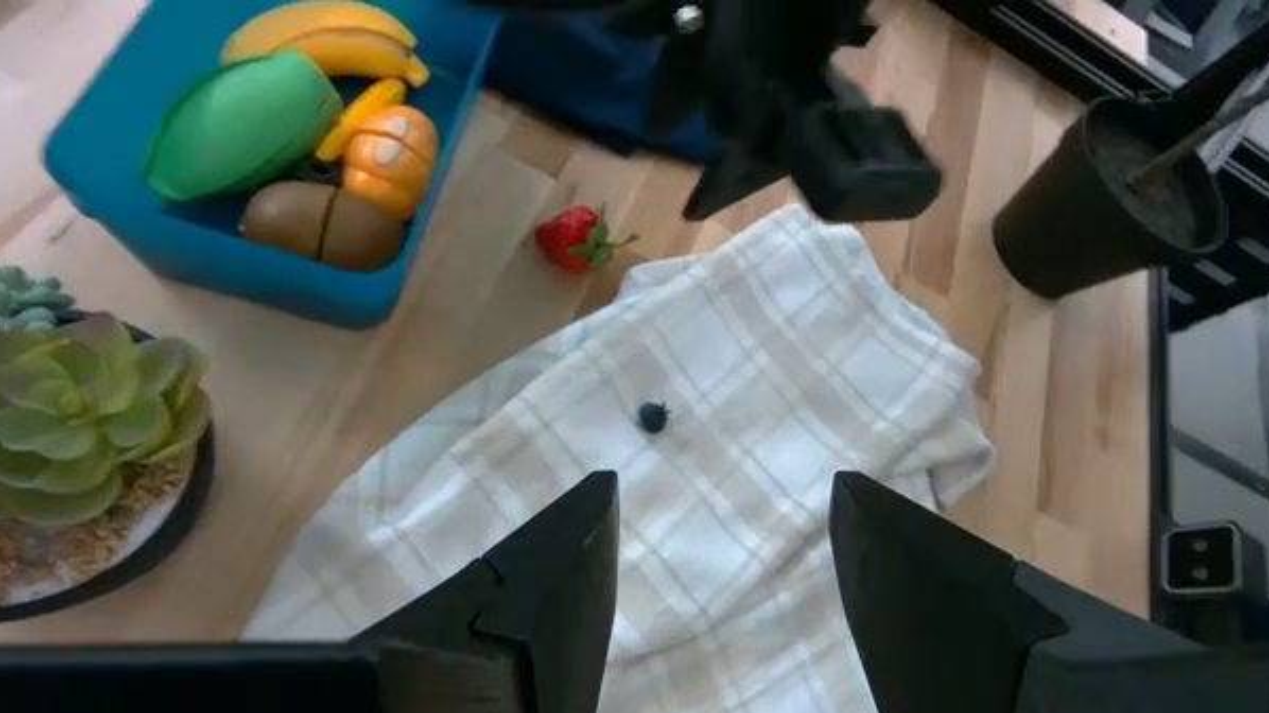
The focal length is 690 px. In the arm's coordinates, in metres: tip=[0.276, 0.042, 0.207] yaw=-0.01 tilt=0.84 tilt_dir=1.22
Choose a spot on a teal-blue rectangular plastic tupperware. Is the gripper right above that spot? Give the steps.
Teal-blue rectangular plastic tupperware: pixel (119, 181)
Going straight down, the gripper lands at: (526, 630)
Offset right in the image ~ -0.184 m
Offset up in the image ~ 0.161 m
Image right, in the arm's axes = (cos(yaw), sin(yaw)) = (cos(-0.01), sin(-0.01)) = (1.000, -0.010)
Image up, in the arm's axes = (-sin(yaw), cos(yaw)) = (0.010, 1.000)
Move = offset right * image right + offset up * image up = -0.184 * (1.000, -0.010) + 0.161 * (0.010, 1.000) = (-0.182, 0.163) m
Goal = tip + move = (0.276, 0.042) + (-0.182, 0.163) = (0.094, 0.205) m
Length of the move = sqrt((-0.182)**2 + 0.163**2) = 0.244 m
Lined up (within 0.02 m)? 0.244 >= 0.02, so no
